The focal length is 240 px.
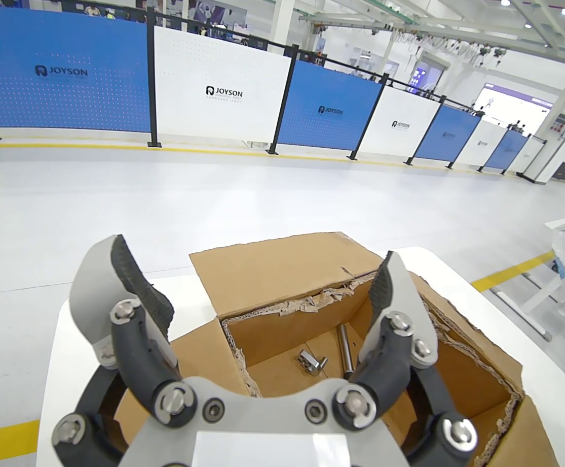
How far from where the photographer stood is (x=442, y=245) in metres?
2.430

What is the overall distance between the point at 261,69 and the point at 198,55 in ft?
2.240

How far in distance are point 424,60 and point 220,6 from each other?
5.167 m

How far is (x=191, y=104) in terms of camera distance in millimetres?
2457

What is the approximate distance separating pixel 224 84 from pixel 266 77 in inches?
19.50

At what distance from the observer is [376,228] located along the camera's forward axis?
91.11 inches

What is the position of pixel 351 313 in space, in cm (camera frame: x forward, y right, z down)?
(45.3, 12.8, 14.8)

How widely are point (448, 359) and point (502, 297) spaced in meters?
2.279

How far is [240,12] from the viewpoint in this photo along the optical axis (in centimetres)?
492.6

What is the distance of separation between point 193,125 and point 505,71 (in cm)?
773.0

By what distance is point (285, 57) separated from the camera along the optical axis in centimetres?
264.9

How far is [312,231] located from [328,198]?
73.7 cm

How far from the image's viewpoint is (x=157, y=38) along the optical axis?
79.20 inches

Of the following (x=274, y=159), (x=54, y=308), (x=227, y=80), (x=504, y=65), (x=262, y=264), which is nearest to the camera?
(x=262, y=264)

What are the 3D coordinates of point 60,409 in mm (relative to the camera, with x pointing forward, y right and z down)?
(249, -273, 217)

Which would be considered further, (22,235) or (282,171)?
(282,171)

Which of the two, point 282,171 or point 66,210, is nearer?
point 66,210

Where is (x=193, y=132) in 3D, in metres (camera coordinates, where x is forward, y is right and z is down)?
(2.637, -0.981, -1.123)

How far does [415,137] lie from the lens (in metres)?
4.312

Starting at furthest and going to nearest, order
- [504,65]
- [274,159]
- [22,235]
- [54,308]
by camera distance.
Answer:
[504,65], [274,159], [22,235], [54,308]

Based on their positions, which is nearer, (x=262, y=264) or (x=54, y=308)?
(x=262, y=264)

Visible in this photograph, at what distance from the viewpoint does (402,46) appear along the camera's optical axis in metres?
6.255

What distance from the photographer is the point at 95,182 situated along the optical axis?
65.75 inches
